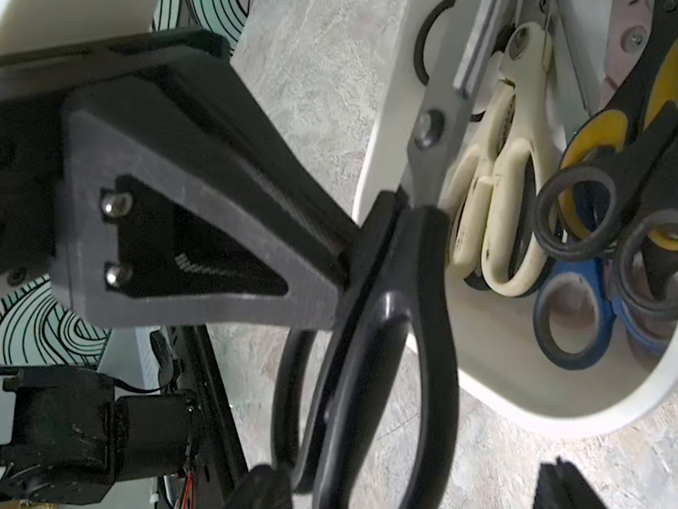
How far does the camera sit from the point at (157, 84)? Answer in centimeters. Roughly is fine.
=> Approximately 16 cm.
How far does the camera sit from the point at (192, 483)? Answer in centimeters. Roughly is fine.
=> Approximately 49 cm.
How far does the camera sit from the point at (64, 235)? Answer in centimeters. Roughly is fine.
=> Approximately 16 cm.
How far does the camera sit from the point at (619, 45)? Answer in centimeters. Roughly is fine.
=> Approximately 21 cm.
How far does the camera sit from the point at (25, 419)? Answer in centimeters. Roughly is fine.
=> Approximately 44 cm.
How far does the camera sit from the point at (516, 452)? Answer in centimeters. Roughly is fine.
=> Approximately 25 cm.
